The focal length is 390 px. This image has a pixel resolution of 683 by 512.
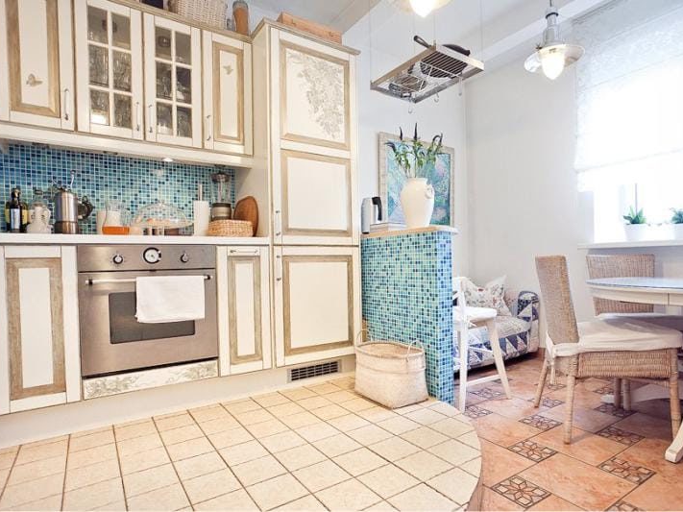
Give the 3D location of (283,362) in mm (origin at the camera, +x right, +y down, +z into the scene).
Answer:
(-357, 659, 2399)

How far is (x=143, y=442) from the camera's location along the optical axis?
1.75 meters

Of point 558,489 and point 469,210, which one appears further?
point 469,210

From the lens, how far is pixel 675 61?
2769 mm

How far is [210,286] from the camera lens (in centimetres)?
220

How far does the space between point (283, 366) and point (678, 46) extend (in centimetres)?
349

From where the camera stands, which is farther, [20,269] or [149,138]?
[149,138]

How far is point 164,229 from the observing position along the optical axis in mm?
2471

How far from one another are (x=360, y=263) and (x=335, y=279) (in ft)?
0.85

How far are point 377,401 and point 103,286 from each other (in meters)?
1.55

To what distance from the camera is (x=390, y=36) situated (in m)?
3.46

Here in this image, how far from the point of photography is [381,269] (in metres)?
2.62

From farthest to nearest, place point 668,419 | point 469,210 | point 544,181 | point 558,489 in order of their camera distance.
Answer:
point 469,210
point 544,181
point 668,419
point 558,489

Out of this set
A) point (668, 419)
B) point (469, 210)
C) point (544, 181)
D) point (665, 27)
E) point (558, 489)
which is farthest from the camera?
point (469, 210)

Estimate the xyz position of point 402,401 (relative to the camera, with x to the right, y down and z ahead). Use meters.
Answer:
(0.33, 0.78, 2.09)

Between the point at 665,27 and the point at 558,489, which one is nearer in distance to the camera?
the point at 558,489

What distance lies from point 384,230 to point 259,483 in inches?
68.0

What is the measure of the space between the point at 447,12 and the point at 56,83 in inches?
111

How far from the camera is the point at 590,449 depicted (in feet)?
6.05

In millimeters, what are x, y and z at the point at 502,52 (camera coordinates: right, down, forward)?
(1436, -1813, 3474)

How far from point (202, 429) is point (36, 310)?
0.94 metres

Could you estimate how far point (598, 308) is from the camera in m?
2.85

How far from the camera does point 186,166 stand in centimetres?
271
